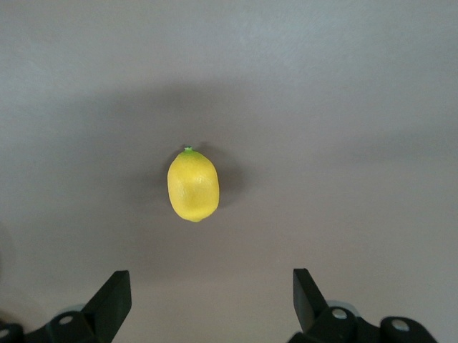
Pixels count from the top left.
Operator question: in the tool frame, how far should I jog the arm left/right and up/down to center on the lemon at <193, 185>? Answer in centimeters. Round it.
Left by 3 cm, up by 3 cm
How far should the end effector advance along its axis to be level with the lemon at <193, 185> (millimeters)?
155 mm
